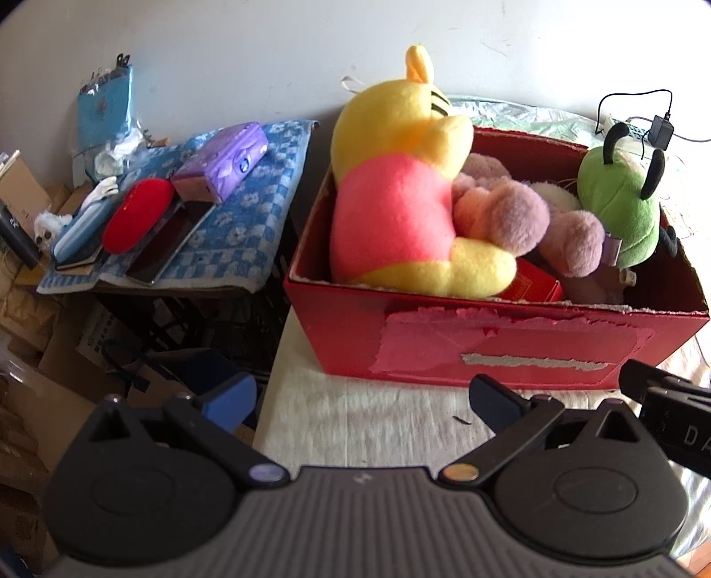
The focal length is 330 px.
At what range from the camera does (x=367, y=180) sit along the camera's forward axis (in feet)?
0.57

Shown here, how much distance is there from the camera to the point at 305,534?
4.2 centimetres

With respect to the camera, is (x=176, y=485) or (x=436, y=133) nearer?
(x=176, y=485)

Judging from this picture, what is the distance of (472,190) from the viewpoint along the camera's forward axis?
18.1 centimetres

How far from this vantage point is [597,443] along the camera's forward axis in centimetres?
6.0

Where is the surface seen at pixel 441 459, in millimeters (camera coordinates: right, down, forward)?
(56, 123, 224)

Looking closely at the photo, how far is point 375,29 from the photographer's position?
470mm

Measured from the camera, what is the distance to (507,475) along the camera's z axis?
0.06 m

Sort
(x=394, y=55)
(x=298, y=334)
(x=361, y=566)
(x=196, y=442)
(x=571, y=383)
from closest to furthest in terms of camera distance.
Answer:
(x=361, y=566), (x=196, y=442), (x=571, y=383), (x=298, y=334), (x=394, y=55)

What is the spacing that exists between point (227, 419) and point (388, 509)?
77mm

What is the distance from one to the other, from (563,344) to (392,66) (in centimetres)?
60.0

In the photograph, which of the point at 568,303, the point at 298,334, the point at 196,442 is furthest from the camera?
the point at 298,334

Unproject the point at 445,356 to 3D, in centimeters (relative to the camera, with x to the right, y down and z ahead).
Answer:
(5.1, 3.9, 20.8)

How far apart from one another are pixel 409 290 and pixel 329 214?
89mm

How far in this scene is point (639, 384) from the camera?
107 millimetres

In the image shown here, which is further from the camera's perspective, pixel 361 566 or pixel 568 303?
pixel 568 303

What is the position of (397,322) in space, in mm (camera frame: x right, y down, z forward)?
(16, 13, 164)

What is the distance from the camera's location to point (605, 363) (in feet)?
0.62

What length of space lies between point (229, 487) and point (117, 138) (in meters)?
0.86

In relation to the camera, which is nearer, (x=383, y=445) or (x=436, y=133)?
(x=436, y=133)

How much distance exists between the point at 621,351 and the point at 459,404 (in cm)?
13.2

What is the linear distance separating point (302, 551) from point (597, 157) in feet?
0.95

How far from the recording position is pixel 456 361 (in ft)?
0.69
